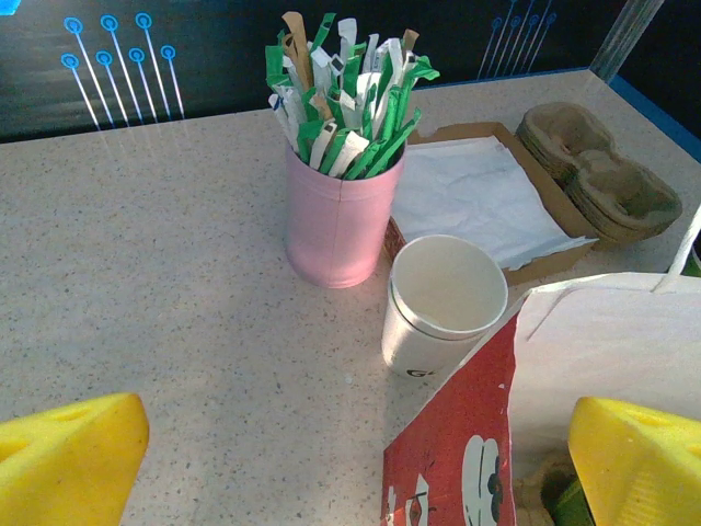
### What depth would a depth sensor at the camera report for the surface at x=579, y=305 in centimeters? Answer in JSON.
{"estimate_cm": 17.1}

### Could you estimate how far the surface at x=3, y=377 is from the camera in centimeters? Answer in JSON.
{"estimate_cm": 36.3}

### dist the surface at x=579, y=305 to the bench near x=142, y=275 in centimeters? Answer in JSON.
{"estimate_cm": 40.6}

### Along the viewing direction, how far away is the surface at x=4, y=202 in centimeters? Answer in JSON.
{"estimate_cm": 47.3}

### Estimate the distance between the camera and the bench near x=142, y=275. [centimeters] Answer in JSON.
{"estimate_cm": 43.7}

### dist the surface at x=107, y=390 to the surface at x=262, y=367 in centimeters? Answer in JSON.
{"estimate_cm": 13.3}

